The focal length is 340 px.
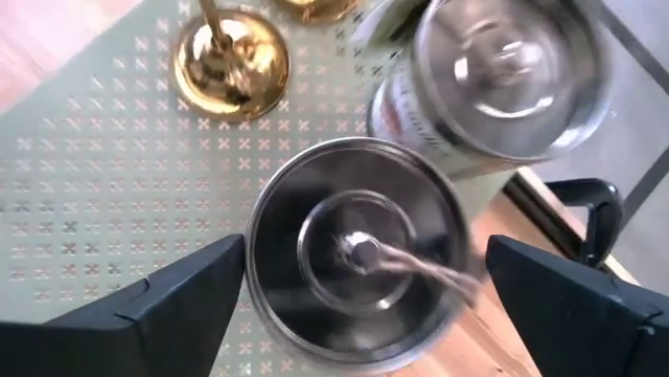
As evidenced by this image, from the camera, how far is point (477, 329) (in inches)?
14.20

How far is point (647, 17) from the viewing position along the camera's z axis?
141.4cm

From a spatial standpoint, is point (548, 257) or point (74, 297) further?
point (74, 297)

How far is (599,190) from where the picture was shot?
1.199 ft

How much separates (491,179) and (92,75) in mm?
233

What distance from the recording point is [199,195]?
0.185 m

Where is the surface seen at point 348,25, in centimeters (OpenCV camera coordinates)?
(0.4, -9.8, 20.3)

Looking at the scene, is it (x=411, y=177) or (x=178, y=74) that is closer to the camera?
(x=411, y=177)

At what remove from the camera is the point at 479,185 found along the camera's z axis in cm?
20.3

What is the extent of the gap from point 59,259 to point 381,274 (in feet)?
0.565

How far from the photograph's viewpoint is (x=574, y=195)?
0.387 m

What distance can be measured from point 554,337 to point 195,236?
0.167 m

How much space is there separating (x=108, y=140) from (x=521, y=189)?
0.366 meters

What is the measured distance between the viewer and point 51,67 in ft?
1.045

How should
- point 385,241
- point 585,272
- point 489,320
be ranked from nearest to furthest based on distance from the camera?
point 585,272, point 385,241, point 489,320

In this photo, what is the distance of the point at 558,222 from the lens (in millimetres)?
367

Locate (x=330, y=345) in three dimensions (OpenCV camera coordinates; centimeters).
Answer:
(-0.3, 4.6, 9.9)

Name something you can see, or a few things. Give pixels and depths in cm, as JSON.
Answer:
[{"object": "silver cylindrical holder", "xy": [355, 257], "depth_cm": 10.4}]
